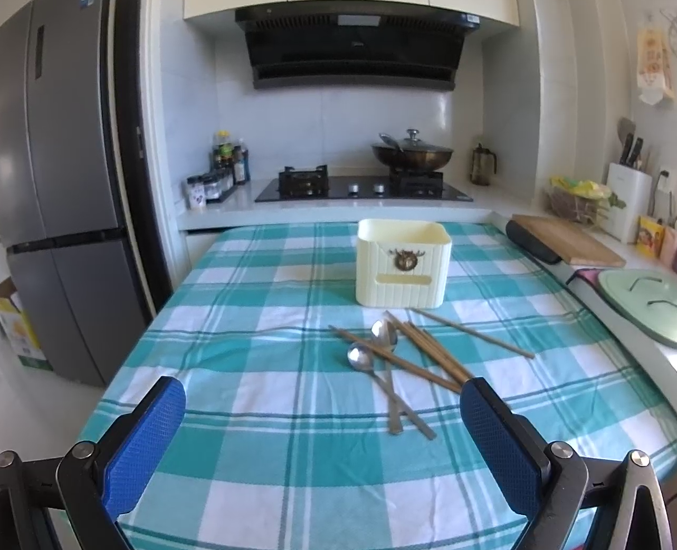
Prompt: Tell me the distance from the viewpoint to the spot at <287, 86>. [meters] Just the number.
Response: 1.229

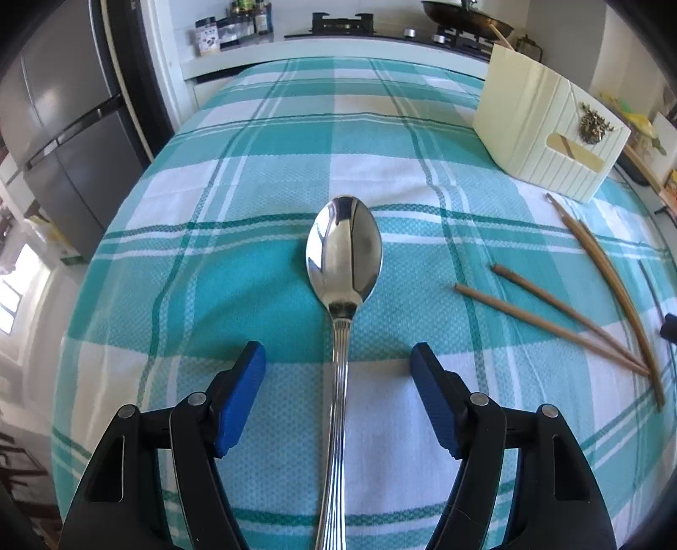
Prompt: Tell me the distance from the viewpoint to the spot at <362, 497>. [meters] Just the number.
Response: 0.084

